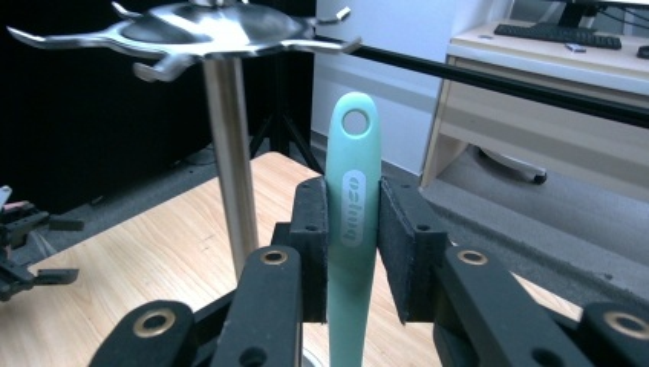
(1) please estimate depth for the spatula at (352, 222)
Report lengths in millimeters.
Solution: 105 millimeters
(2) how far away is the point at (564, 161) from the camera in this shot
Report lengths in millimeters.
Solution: 1250 millimeters
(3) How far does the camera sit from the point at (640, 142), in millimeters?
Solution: 1087 millimeters
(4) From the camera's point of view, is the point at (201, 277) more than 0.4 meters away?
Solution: yep
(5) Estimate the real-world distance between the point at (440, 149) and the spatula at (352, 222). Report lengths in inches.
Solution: 65.1 inches
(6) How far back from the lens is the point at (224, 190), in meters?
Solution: 0.188 meters
